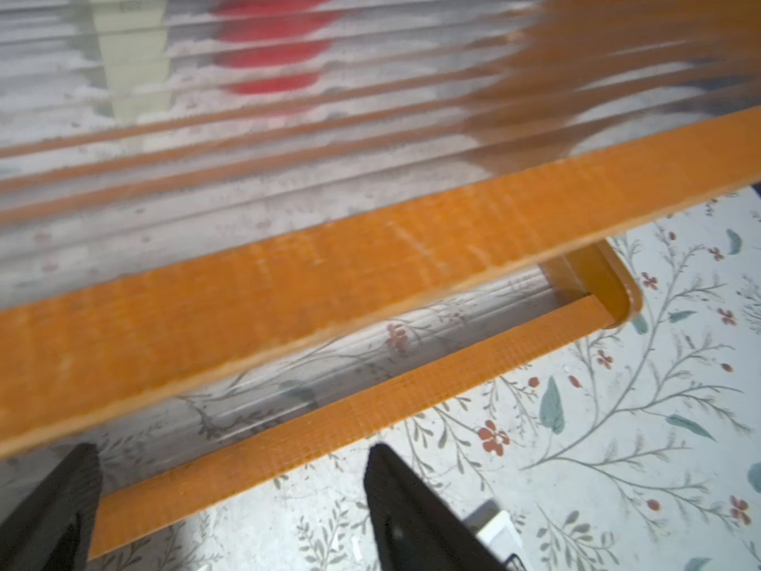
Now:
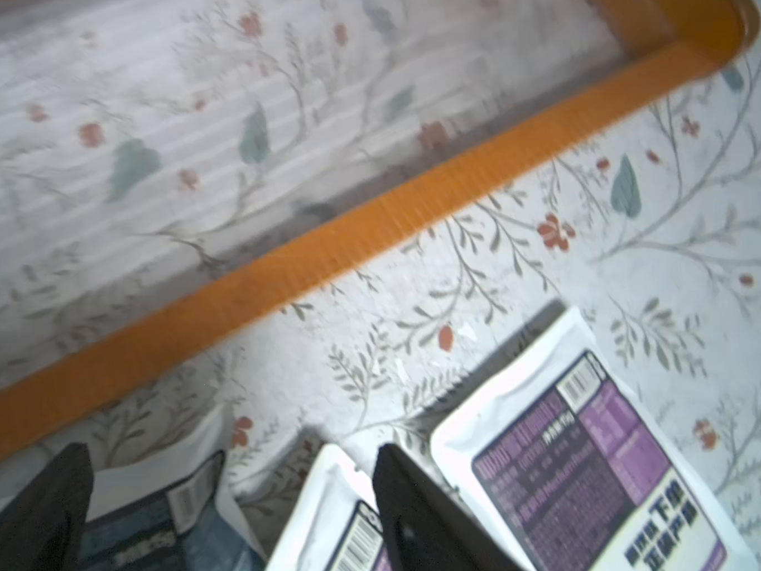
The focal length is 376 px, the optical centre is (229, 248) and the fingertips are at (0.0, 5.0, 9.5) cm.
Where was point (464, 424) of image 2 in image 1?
out of view
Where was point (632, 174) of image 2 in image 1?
[557, 395]
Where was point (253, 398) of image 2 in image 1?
[228, 557]
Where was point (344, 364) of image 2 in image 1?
[309, 536]
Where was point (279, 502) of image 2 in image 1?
out of view
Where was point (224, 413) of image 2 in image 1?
out of view
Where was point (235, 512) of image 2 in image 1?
out of view
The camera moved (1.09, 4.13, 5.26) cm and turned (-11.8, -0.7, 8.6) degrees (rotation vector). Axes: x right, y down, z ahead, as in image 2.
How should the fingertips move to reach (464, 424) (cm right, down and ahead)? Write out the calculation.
Match in image 1: out of view, so can't triangulate
Depth by eye ≈ 16.0 cm
Right of the camera ≈ 10.0 cm
Down from the camera ≈ 7.0 cm
From the fingertips = (right, down, depth) − fingertips = (10.0, 7.0, 16.0) − (0.0, 5.0, 9.5) = (10.0, 2.0, 6.5) cm
Would the fingertips close on that exact spot? no
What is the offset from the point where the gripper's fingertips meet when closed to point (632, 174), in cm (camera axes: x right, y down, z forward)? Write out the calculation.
Match in image 1: (557, 395)
Lens distortion: small, but non-square pixels can throw off triangulation
Depth by eye ≈ 19.6 cm
Right of the camera ≈ 21.1 cm
Down from the camera ≈ -3.6 cm
From the fingertips = (right, down, depth) − fingertips = (21.1, -3.6, 19.6) − (0.0, 5.0, 9.5) = (21.1, -8.6, 10.1) cm
Would the fingertips close on that exact spot? no
